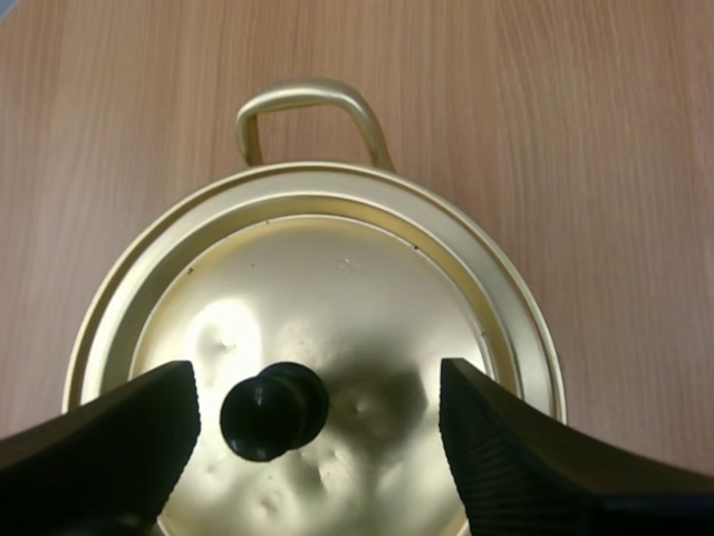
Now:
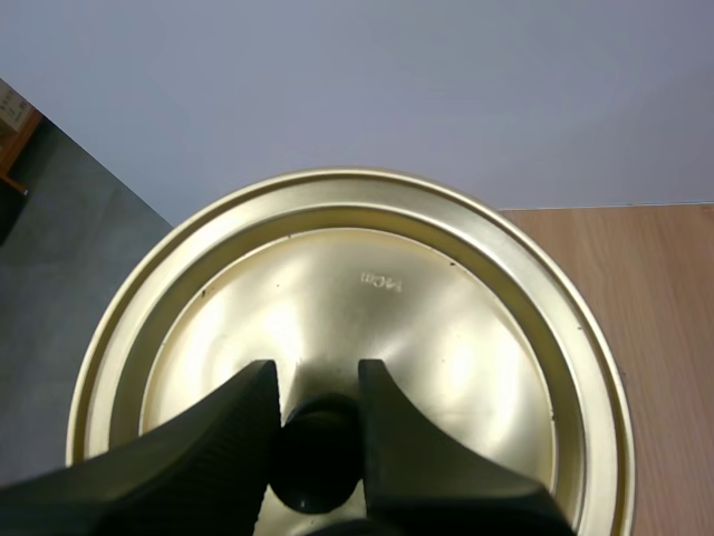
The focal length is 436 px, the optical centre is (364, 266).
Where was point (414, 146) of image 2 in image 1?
out of view
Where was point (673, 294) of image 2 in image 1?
out of view
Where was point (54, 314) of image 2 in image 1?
out of view
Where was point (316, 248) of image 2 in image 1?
moved
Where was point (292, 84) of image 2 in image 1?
out of view
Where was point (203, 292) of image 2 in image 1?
moved
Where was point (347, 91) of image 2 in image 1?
out of view
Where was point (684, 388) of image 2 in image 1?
out of view
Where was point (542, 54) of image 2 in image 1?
out of view
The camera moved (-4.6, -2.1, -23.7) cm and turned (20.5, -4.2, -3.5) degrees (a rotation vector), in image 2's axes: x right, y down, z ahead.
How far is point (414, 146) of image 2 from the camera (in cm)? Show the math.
Same point in image 1: out of view, so can't triangulate
Depth by eye: about 42.9 cm
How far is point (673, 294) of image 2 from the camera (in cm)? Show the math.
Same point in image 1: out of view, so can't triangulate
Depth by eye: about 42.4 cm
